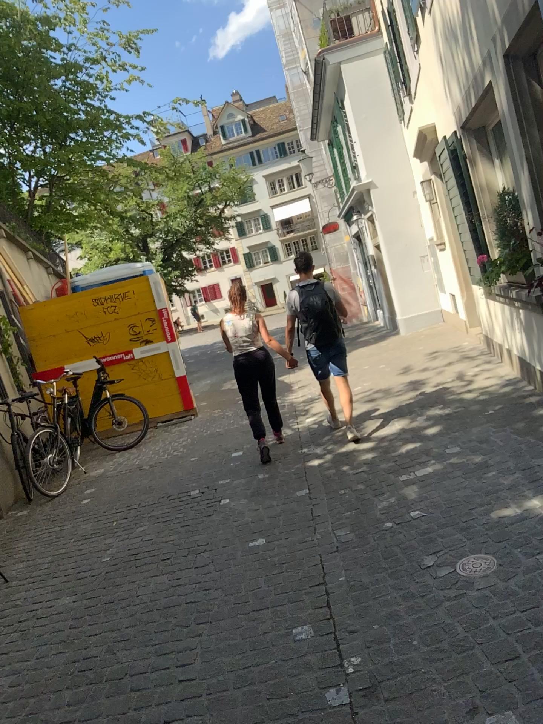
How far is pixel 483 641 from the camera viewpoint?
7.33ft

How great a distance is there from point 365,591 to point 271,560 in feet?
2.45

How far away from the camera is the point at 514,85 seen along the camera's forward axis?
381 cm

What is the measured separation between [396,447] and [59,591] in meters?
2.64

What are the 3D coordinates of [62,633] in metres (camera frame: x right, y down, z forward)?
(-1.07, 1.40, 3.10)

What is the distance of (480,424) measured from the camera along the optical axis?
15.4 ft

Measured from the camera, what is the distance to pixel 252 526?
13.1 feet

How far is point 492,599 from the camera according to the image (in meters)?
2.47

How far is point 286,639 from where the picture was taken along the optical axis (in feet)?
8.53

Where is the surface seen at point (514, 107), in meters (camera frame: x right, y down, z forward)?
(1.54, -1.60, 3.86)

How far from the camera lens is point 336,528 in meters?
3.60

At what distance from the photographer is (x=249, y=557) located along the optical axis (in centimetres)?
353

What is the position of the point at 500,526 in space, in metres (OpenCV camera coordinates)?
(1.14, 0.83, 3.03)

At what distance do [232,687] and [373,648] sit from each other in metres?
0.57

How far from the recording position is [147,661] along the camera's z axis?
2.67 meters

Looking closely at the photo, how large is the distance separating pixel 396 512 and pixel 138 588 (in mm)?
1544
